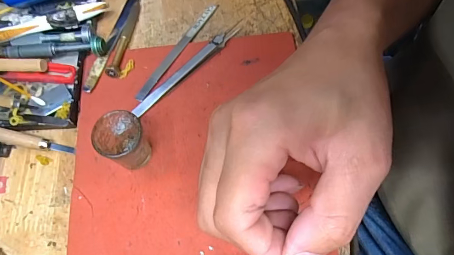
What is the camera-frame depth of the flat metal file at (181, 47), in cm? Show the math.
Opposite edges: (214, 4), (136, 100)
Real size across the view ≈ 11.9 cm
Size in the image = sqrt((214 - 136)^2 + (100 - 4)^2) = 124 px
Focal length ≈ 350 px
Distance = focal length * real size / size in the image = 350 * 11.9 / 124 = 33.6 cm
